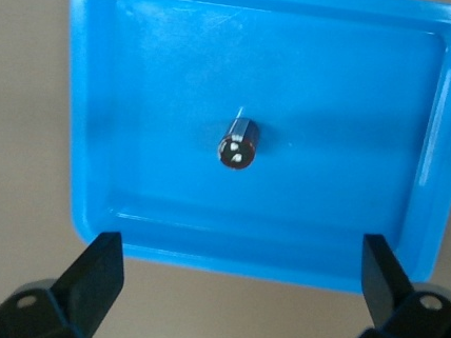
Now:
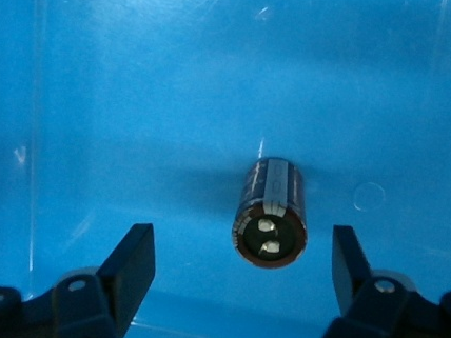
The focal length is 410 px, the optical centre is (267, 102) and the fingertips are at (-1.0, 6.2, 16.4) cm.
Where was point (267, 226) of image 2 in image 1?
[234, 146]
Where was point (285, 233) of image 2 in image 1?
[243, 150]
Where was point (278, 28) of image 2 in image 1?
[241, 49]
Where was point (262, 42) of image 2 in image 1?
[233, 57]
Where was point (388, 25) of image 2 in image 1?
[303, 44]
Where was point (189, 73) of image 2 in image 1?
[194, 74]
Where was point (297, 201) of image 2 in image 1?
[251, 136]
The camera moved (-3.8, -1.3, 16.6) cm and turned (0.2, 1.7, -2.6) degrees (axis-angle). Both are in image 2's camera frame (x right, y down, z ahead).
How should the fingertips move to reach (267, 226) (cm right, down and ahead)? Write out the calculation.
Same point in image 1: (234, 146)
Lens distortion: small
Without the rotation = (234, 146) rotated by (-0.2, -1.7, 2.6) degrees = (220, 146)
Parallax in y = 146 - 226 = -80 px
Pixels from centre = 146 - 102 = 44 px
Depth = (focal length * move down - pixels from centre * move ahead) / parallax = (410 * (-1.3) - 44 * 16.6) / (-80) = (-533 - 730.4) / (-80) = -1263.4 / (-80) = 15.8 cm
Right of the camera = (x - centre x) * depth / focal length = (267 - 267) * 15.8 / 410 = 0.0 cm
Down from the camera = (y - centre y) * depth / focal length = (226 - 102) * 15.8 / 410 = 4.8 cm
Offset = (right, down, depth) - fingertips = (0.0, 4.8, 15.8) - (-1.0, 6.2, 16.4) = (1.0, -1.4, -0.6) cm
Between the fingers? maybe
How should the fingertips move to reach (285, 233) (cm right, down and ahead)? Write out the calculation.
Same point in image 1: (243, 150)
Lens distortion: small
Without the rotation = (243, 150) rotated by (-0.2, -1.7, 2.6) degrees = (229, 150)
Parallax in y = 150 - 233 = -83 px
Pixels from centre = 150 - 102 = 48 px
Depth = (focal length * move down - pixels from centre * move ahead) / parallax = (410 * (-1.3) - 48 * 16.6) / (-83) = (-533 - 796.8) / (-83) = -1329.8 / (-83) = 16.0 cm
Right of the camera = (x - centre x) * depth / focal length = (285 - 267) * 16.0 / 410 = 0.7 cm
Down from the camera = (y - centre y) * depth / focal length = (233 - 102) * 16.0 / 410 = 5.1 cm
Offset = (right, down, depth) - fingertips = (0.7, 5.1, 16.0) - (-1.0, 6.2, 16.4) = (1.7, -1.1, -0.4) cm
Between the fingers? maybe
